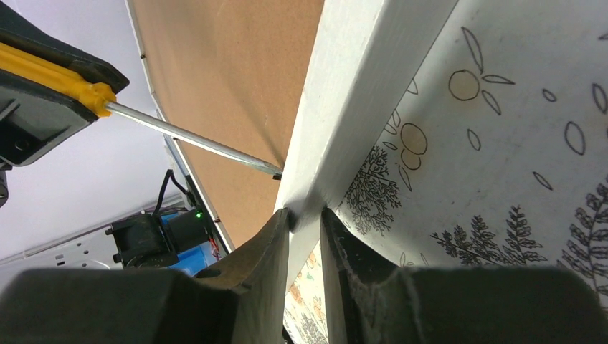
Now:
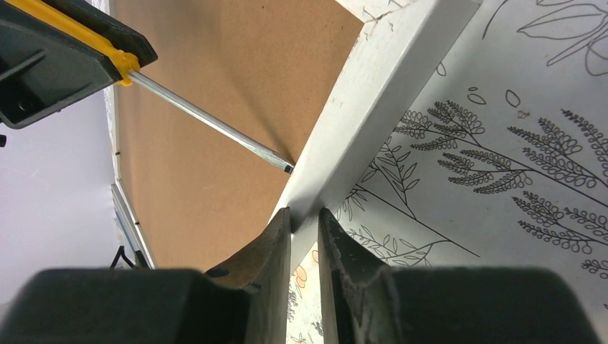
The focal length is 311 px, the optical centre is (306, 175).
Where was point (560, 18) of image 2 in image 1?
out of view
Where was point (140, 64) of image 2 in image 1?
moved
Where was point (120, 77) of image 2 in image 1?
moved
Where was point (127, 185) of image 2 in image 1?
[160, 95]
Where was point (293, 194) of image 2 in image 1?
moved
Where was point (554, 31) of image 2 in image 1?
out of view
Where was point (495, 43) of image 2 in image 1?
out of view
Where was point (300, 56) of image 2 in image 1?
out of view
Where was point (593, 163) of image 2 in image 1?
out of view
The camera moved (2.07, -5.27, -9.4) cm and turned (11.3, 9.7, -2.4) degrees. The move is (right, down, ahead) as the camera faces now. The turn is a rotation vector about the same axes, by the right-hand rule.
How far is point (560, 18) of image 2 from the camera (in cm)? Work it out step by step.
Same point in image 1: out of view, so can't triangulate
Depth by eye ~ 8.1 cm
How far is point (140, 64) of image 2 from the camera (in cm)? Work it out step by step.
Same point in image 1: it moved, so can't triangulate
Depth by eye ~ 15.6 cm
